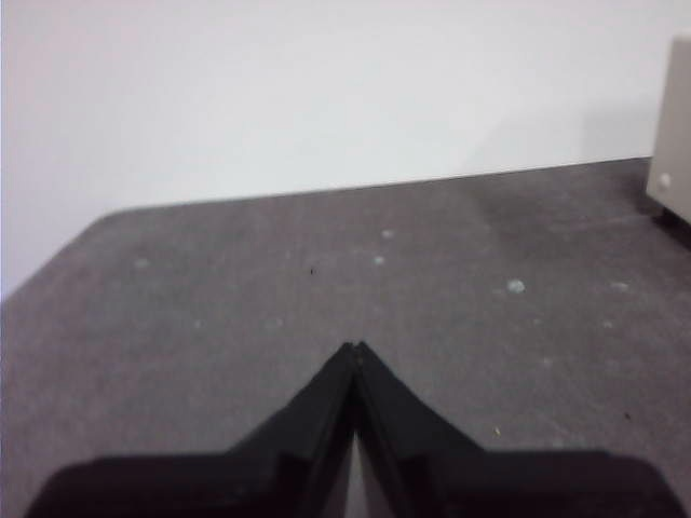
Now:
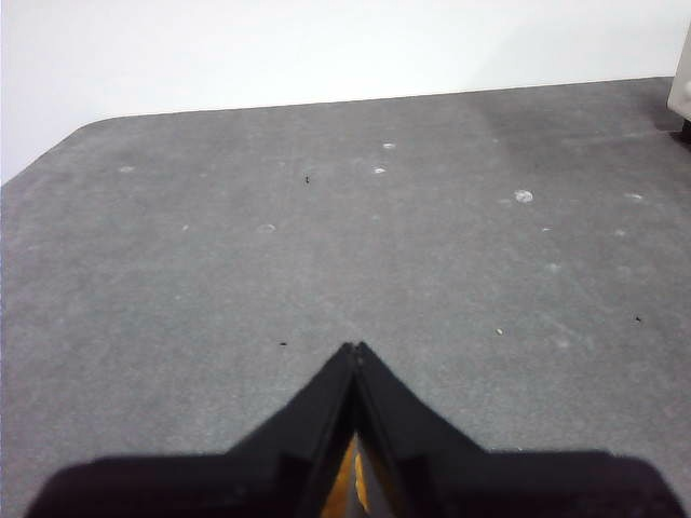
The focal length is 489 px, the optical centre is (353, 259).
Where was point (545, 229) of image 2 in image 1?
[537, 321]
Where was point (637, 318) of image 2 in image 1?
[627, 416]
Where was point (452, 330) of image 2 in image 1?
hidden
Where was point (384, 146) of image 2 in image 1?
[384, 234]
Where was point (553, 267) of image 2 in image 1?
[546, 361]
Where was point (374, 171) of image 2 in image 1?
[374, 261]
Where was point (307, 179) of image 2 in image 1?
[312, 271]
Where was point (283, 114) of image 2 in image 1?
[288, 203]
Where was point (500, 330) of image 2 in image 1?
[498, 430]
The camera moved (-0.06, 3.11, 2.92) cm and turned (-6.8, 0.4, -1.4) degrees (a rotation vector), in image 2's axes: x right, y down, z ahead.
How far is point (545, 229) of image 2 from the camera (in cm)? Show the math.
Match in image 1: (537, 321)
Lens distortion: small
With the camera's turn undone = (537, 321) rotated by (6.8, -0.4, 1.4) degrees = (531, 267)
Shift in y = 267 - 229 = 38 px
Pixels from centre = 267 - 259 = 8 px
Depth = (focal length * move down - pixels from centre * move ahead) / shift = (489 * 3.11 - 8 * 2.92) / 38 = (1520.79 - 23.36) / 38 = 1497.43 / 38 = 39.4 cm
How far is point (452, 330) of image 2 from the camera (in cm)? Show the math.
Match in image 1: hidden, so can't triangulate
Depth by eye ≈ 30.8 cm
